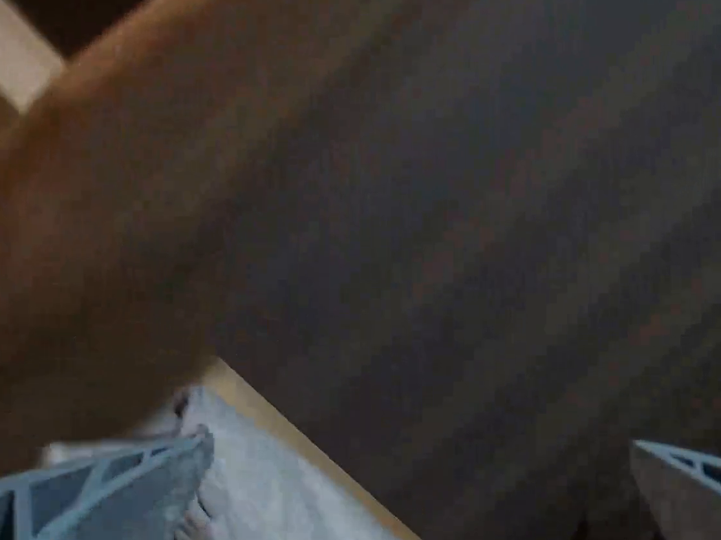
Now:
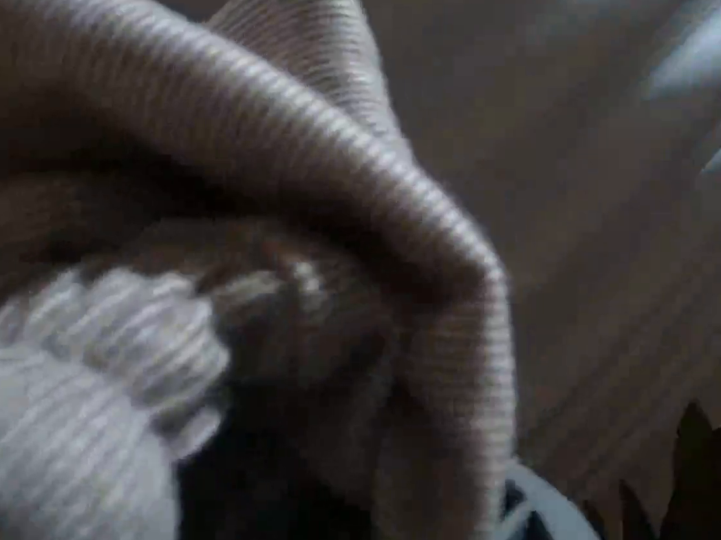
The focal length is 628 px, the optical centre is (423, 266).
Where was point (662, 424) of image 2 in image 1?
out of view
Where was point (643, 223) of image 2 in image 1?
out of view
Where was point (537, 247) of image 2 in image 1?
out of view
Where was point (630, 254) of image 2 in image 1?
out of view
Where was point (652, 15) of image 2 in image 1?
out of view
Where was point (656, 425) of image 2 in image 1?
out of view
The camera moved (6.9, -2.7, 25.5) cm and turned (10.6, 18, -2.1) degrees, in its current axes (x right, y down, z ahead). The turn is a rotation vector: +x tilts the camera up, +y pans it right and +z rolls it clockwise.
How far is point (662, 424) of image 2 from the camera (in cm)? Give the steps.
In image 1: out of view, so can't triangulate
Estimated depth ≈ 109.6 cm
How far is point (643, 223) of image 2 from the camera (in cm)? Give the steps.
In image 1: out of view, so can't triangulate
Estimated depth ≈ 110.2 cm
